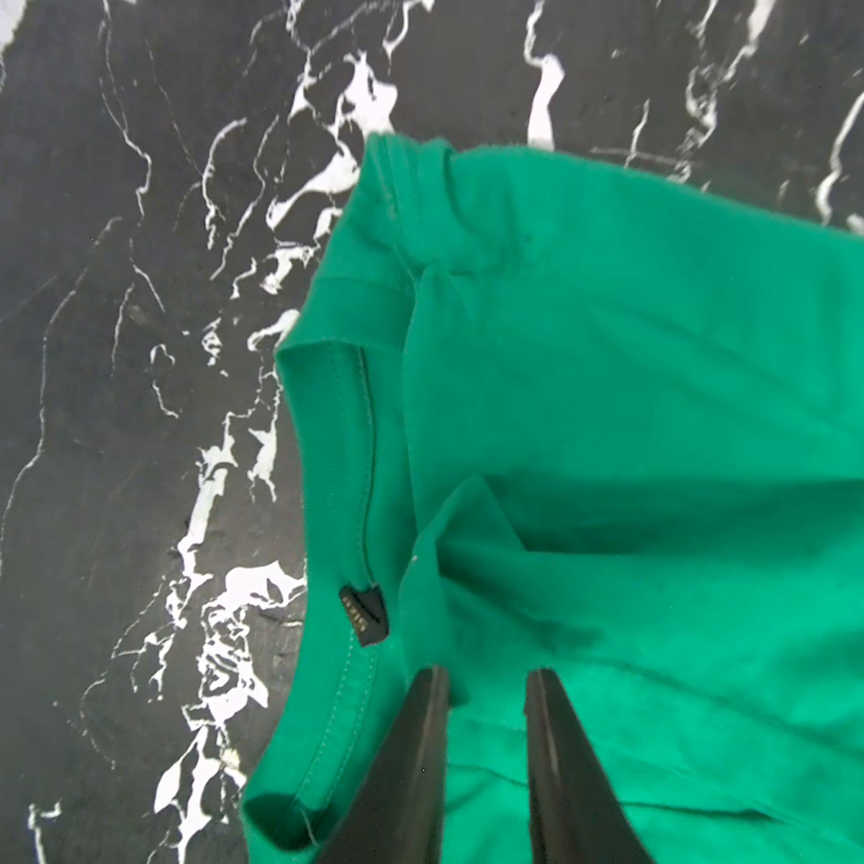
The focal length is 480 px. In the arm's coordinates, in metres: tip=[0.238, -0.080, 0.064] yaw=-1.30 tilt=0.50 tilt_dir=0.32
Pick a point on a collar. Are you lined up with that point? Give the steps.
Collar: pixel (338, 479)
Going straight down, the gripper lands at: (497, 602)
Gap right in the image ≈ -0.048 m
Gap up in the image ≈ 0.035 m
Image right, in the arm's axes = (cos(yaw), sin(yaw)) = (cos(-1.30), sin(-1.30)) = (0.267, -0.964)
Image up, in the arm's axes = (-sin(yaw), cos(yaw)) = (0.964, 0.267)
Move = gap right × image right + gap up × image up = -0.048 × (0.267, -0.964) + 0.035 × (0.964, 0.267) = (0.021, 0.056) m
Goal = tip + move = (0.238, -0.080) + (0.021, 0.056) = (0.259, -0.024) m
Distance to move = √(0.021² + 0.056²) = 0.060 m
Lined up (within 0.02 m)? 0.060 ≥ 0.02, so no
